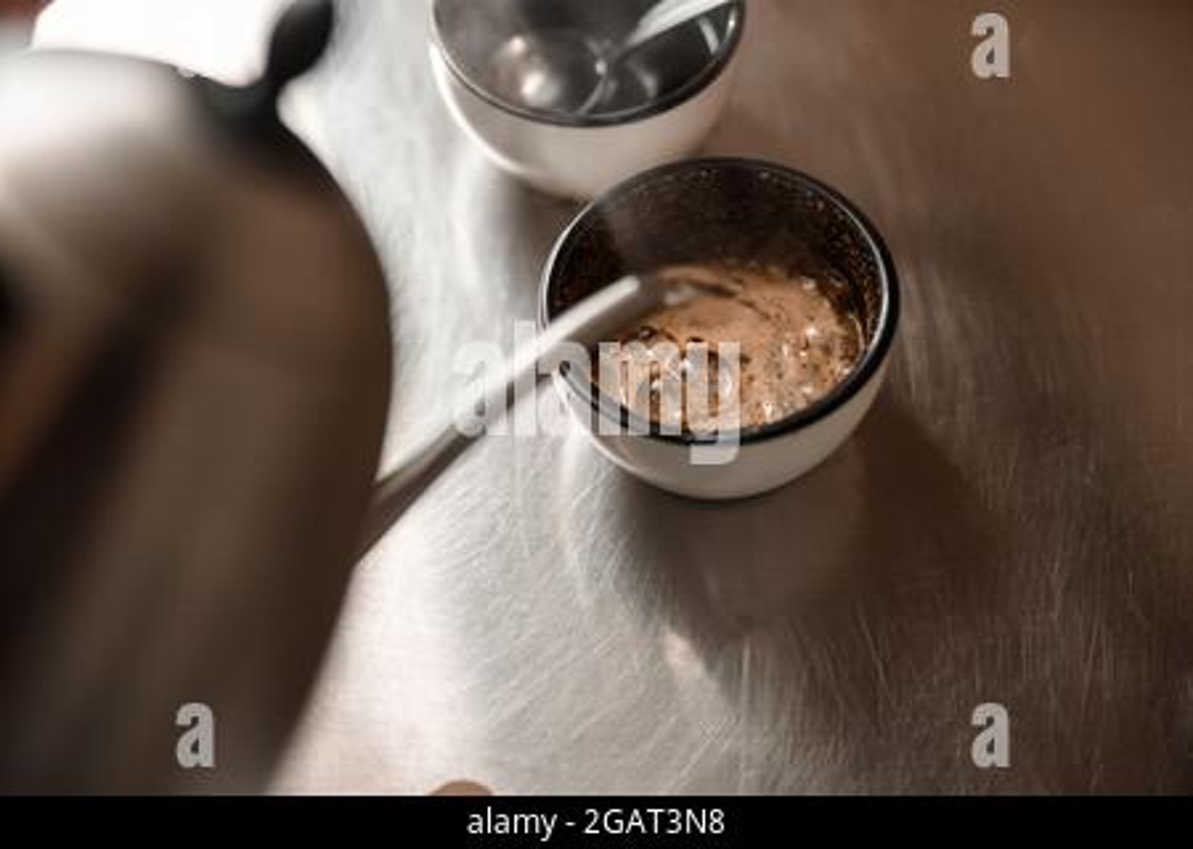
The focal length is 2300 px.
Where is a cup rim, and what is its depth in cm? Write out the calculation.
Position in the image: (796, 417)
Edges: (539, 298), (900, 311)
Span in pixels = sqrt((900 - 539)^2 + (311 - 298)^2) = 361 px
Physical span ≈ 9.2 cm
Distance from the camera = focal length * physical span / span in pixels = 2300 * 9.2 / 361 = 58.6 cm
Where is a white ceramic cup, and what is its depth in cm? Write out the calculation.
Position in the image: (727, 237)
Edges: (706, 160), (754, 494)
Span in pixels = sqrt((754 - 706)^2 + (494 - 160)^2) = 337 px
Physical span ≈ 9.1 cm
Distance from the camera = focal length * physical span / span in pixels = 2300 * 9.1 / 337 = 62.1 cm
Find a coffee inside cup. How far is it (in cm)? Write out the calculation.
Position in the image: (733, 348)
Edges: (597, 380), (860, 322)
Span in pixels = sqrt((860 - 597)^2 + (380 - 322)^2) = 269 px
Physical span ≈ 7.3 cm
Distance from the camera = focal length * physical span / span in pixels = 2300 * 7.3 / 269 = 62.4 cm
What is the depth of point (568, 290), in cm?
61.3
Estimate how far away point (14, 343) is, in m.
0.69
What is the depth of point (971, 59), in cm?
72.7
